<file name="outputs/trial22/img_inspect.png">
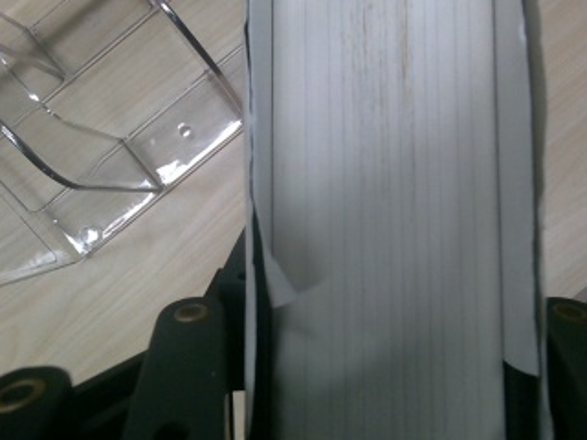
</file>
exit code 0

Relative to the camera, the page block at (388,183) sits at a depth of seven centimetres.
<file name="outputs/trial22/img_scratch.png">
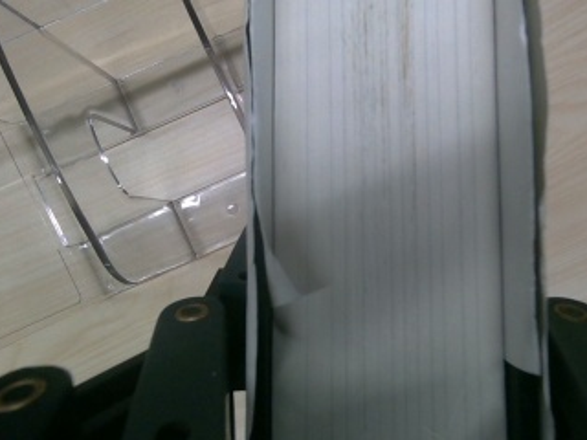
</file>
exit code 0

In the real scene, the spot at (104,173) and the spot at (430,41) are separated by twenty-nine centimetres, point to point.
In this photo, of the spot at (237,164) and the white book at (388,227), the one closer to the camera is the white book at (388,227).
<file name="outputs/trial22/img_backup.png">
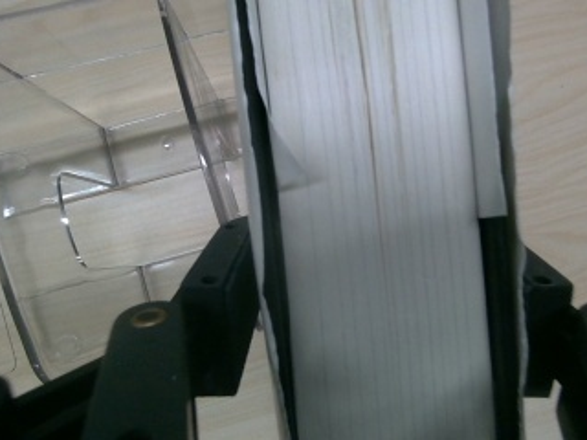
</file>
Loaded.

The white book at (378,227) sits seven centimetres from the camera.
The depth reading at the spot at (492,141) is seven centimetres.
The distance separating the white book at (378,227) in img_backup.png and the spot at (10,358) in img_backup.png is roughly thirty centimetres.
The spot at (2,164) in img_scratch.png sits thirty centimetres from the camera.
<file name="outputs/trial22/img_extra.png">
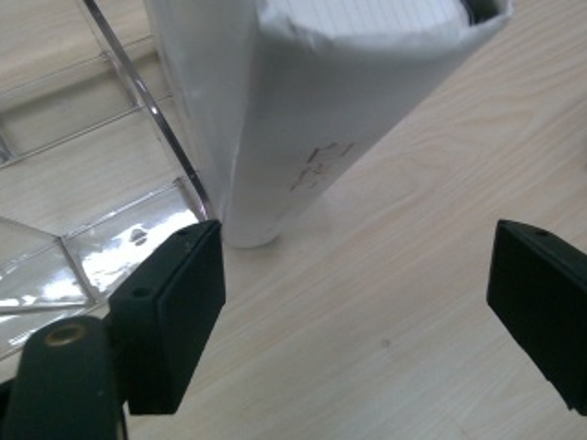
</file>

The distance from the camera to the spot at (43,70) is twenty-six centimetres.
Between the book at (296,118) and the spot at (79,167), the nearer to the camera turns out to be the book at (296,118).
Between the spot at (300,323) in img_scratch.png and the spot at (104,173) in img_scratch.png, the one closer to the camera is the spot at (300,323) in img_scratch.png.
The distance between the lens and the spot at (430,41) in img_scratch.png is seven centimetres.
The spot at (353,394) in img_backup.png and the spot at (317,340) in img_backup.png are one centimetre apart.
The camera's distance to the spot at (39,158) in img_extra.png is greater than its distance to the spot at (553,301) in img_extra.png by eighteen centimetres.
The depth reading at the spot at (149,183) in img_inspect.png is twenty-nine centimetres.
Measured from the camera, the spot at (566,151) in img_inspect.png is twenty-nine centimetres away.
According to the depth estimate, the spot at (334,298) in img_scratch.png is seven centimetres from the camera.
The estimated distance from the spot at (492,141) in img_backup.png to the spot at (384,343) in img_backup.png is four centimetres.
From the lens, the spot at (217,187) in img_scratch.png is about thirty centimetres away.
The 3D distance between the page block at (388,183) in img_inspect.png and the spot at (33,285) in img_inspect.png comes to thirty-one centimetres.
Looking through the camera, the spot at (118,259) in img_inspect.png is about thirty centimetres away.
